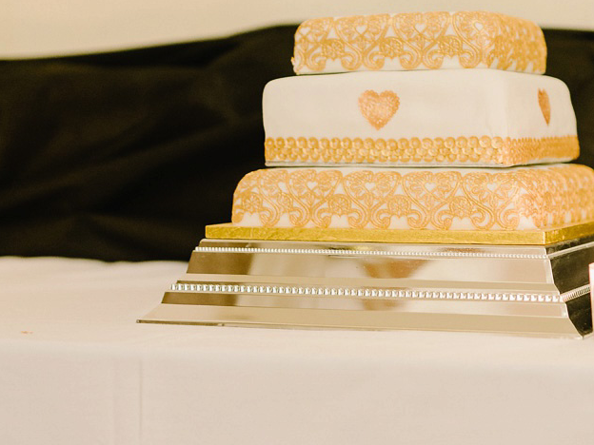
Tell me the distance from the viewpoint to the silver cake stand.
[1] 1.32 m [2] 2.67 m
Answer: 1
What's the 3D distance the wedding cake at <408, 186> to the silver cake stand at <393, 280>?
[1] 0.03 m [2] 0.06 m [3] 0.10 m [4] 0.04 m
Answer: 3
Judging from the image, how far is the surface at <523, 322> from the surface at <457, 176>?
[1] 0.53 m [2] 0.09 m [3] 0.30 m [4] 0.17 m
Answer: 4
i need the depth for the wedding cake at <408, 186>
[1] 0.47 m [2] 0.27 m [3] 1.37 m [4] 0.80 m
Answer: 3
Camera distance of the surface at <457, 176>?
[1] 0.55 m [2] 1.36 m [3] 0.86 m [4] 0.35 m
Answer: 2
